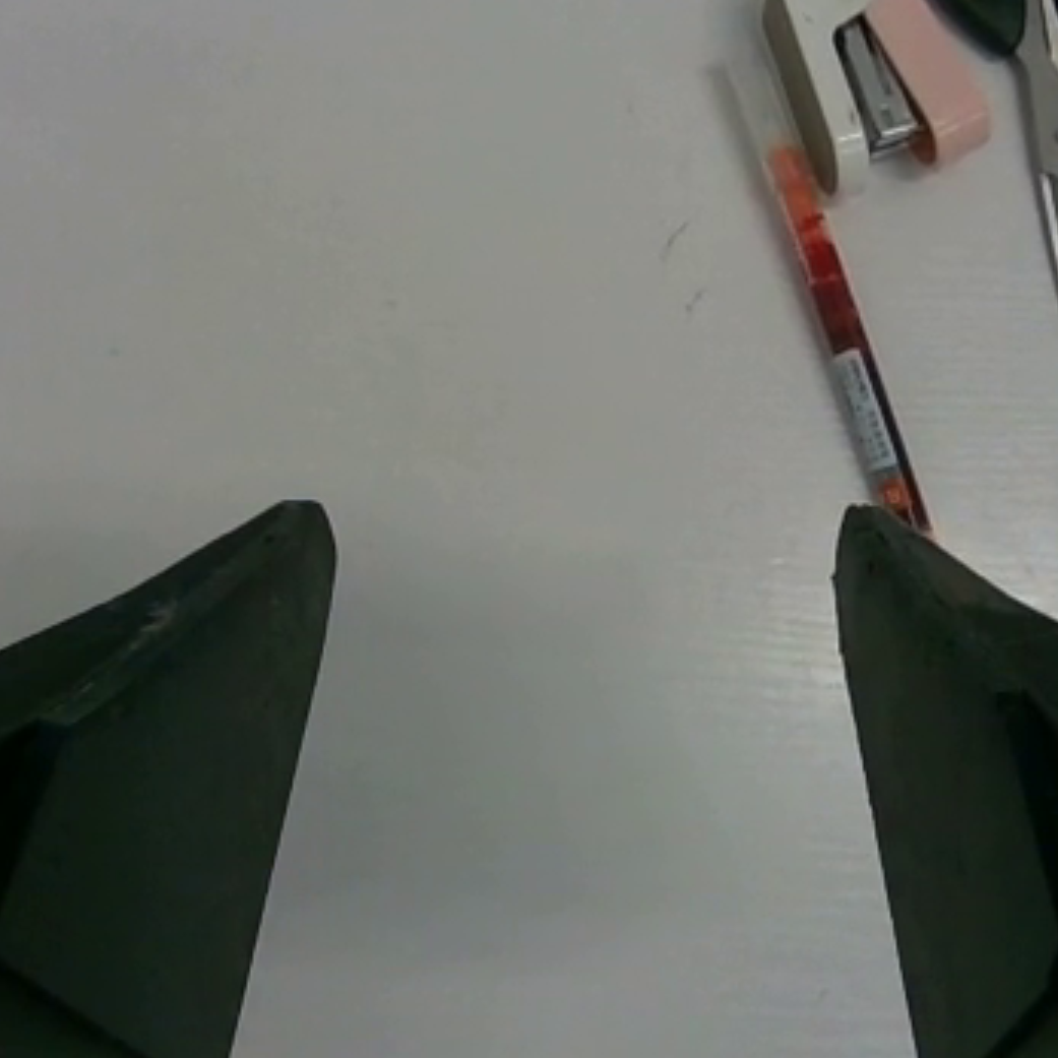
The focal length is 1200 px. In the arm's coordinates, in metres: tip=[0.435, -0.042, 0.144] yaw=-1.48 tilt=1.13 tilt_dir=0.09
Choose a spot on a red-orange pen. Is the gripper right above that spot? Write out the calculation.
Red-orange pen: at (864, 394)
Going straight down, the gripper lands at: (604, 607)
Gap right in the image ≈ 0.064 m
Gap up in the image ≈ 0.048 m
Image right, in the arm's axes = (cos(yaw), sin(yaw)) = (cos(-1.48), sin(-1.48)) = (0.091, -0.996)
Image up, in the arm's axes = (-sin(yaw), cos(yaw)) = (0.996, 0.091)
Move = gap right × image right + gap up × image up = 0.064 × (0.091, -0.996) + 0.048 × (0.996, 0.091) = (0.054, -0.059) m
Goal = tip + move = (0.435, -0.042) + (0.054, -0.059) = (0.489, -0.101) m
Length of the move = √(0.054² + (-0.059)²) = 0.080 m
Lined up (within 0.02 m)? 0.080 ≥ 0.02, so no
